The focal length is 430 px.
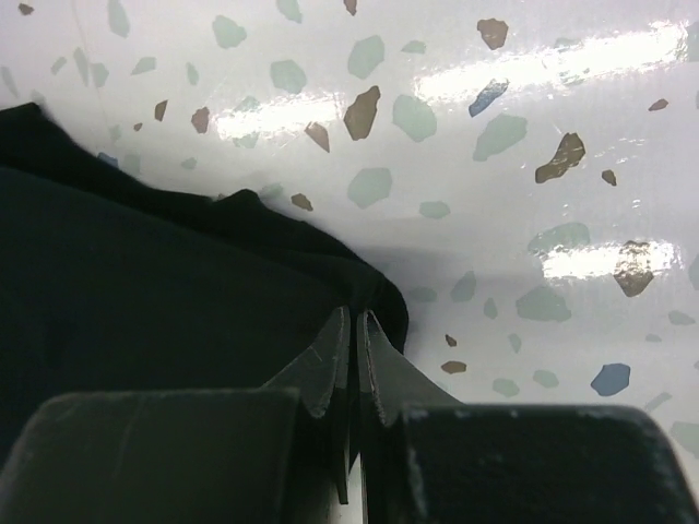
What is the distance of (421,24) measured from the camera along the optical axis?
5.87 inches

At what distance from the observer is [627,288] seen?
0.510 feet

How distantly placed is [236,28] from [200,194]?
0.232ft

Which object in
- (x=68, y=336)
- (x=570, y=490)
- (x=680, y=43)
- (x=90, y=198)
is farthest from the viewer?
(x=68, y=336)

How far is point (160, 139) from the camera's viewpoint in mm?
192

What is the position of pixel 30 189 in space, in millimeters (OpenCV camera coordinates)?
(-159, -38, 205)

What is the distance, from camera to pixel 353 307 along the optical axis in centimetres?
17.4

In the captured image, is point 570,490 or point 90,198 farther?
point 90,198

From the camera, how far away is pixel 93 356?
0.741 ft

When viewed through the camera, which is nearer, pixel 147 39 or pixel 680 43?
pixel 680 43

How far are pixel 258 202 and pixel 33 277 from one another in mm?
133

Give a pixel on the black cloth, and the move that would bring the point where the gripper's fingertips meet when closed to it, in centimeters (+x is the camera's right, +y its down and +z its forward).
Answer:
(164, 295), offset (-9.2, -0.5, 5.6)

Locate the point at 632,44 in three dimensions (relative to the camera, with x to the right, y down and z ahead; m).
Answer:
(0.087, -0.071, 0.134)

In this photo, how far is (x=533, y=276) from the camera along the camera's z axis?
0.537ft

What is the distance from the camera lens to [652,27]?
0.431 ft

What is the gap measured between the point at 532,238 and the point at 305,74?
10.7 centimetres

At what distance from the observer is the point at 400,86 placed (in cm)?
15.7

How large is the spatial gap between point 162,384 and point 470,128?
19.2cm
